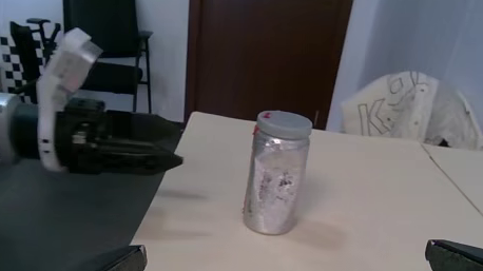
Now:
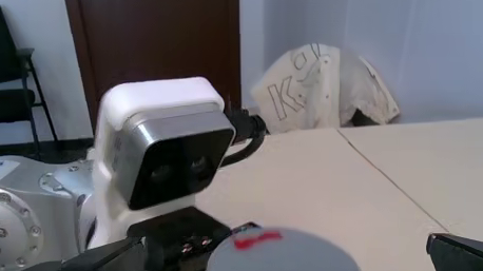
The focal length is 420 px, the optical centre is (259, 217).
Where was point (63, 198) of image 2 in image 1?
moved
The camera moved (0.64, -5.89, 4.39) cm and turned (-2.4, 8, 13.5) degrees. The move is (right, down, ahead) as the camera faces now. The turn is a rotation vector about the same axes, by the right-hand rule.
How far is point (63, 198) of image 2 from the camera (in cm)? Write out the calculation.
Match in image 1: it moved, so can't triangulate
Depth ≈ 22.4 cm
